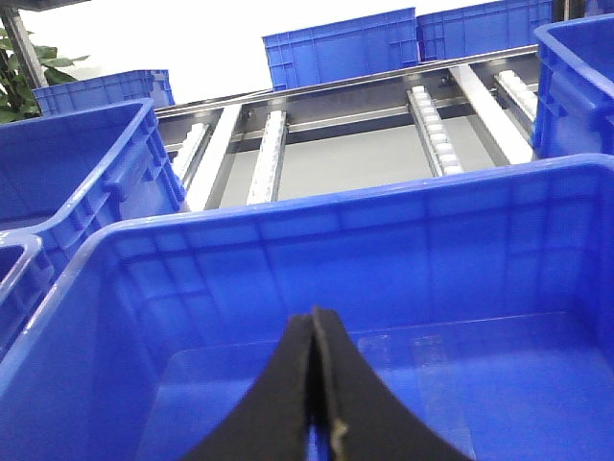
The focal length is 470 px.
[request] Range to the spot at pixel x=41, y=332 (millimeters)? Leave out the unit.
[reply] 318
[request] Along the viewing direction, how far away is the spot at pixel x=499, y=345 (millimeters)? Leave out the unit.
[reply] 427
[request] So is the spot at pixel x=525, y=351 further from the camera than 700mm, would you say?
[reply] No
[request] I want to know how far the spot at pixel x=110, y=406 is from the camera. I need it in millimeters. Leave out the unit.
[reply] 382
[request] How far into the scene is the spot at pixel x=112, y=395, counting from the camera (millimeters)? Leave out the unit.
[reply] 385
